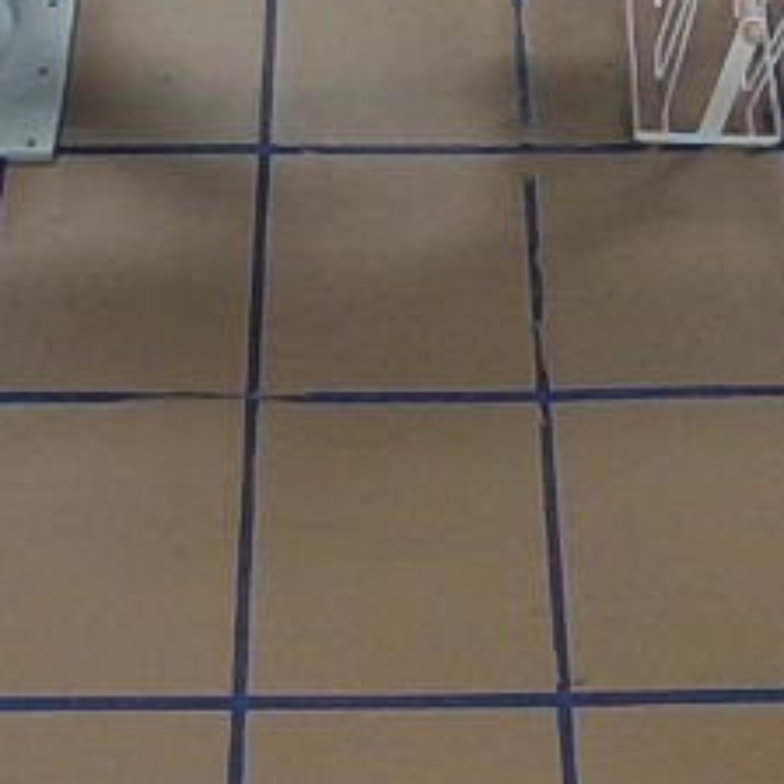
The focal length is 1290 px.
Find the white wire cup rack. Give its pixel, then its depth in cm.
(698, 68), 120.5 cm
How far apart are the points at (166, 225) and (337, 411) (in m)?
0.235
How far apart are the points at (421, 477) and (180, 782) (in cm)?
28.3
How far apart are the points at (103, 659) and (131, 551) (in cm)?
8.2
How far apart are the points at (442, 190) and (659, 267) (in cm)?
20.2
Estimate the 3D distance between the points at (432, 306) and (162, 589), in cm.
31.8
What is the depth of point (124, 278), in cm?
111.7
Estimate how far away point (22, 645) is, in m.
0.968
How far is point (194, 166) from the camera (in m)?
1.174
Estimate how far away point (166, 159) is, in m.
1.179
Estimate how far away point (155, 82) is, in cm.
122.1
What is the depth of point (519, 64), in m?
1.223
